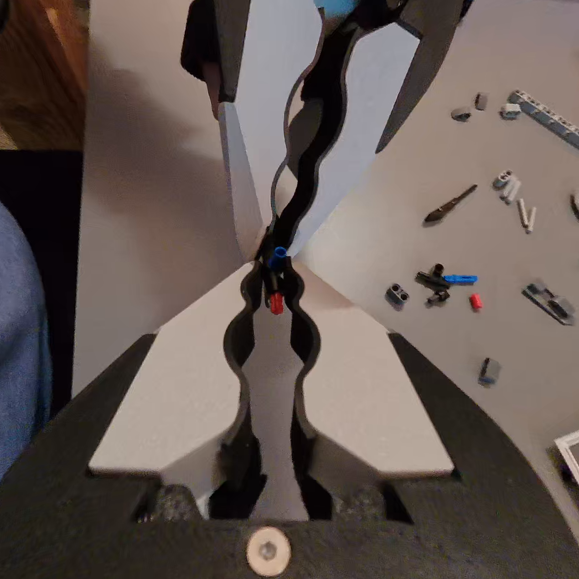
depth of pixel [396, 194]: 29.5 cm
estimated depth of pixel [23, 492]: 5.7 cm
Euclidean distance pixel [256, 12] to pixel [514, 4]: 44.4 cm
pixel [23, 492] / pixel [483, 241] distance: 30.4 cm
